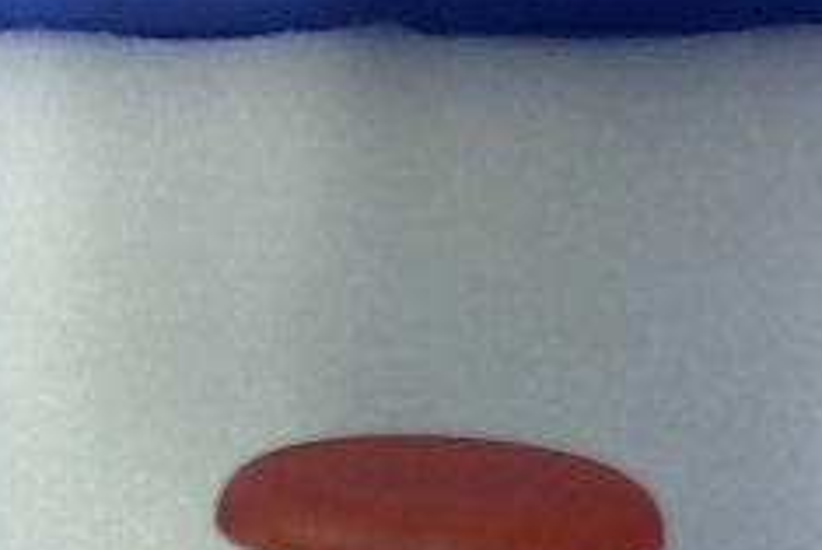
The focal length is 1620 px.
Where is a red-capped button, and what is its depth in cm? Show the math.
Location: (417, 534)
Edge pixels: (229, 537), (662, 537)
Size in pixels = 662 − 229 = 433 px
Actual size ≈ 4.0 cm
Depth = focal length × actual size / size in pixels = 1620 × 4.0 / 433 = 15.0 cm
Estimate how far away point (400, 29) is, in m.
0.28
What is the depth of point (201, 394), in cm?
28.6
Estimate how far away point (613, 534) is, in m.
0.15
